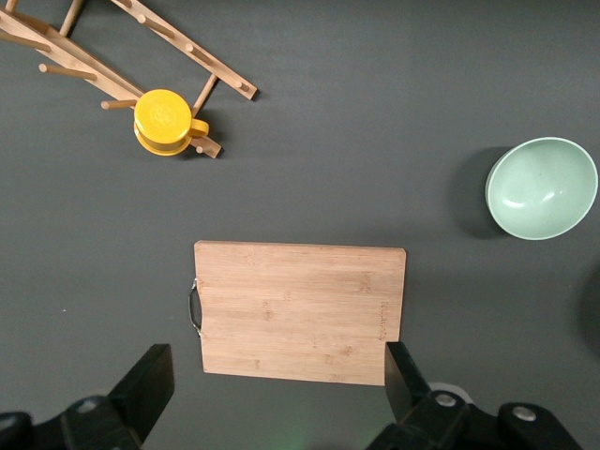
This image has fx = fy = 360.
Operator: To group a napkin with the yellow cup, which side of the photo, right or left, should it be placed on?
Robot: left
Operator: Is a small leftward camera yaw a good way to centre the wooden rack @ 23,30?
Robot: yes
